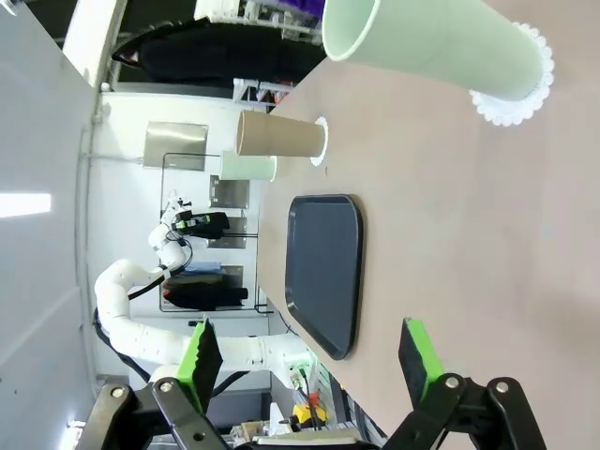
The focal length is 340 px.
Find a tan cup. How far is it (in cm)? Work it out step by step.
Location: (265, 135)
Edges: (280, 156), (281, 117)
Apparent size = sqrt((281 - 280)^2 + (156 - 117)^2) = 39 px
Actual size ≈ 7.1 cm
Depth = focal length * actual size / apparent size = 340 * 7.1 / 39 = 61.9 cm
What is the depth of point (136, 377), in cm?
400.4
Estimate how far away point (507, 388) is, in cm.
8.4
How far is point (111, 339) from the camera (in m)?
0.884
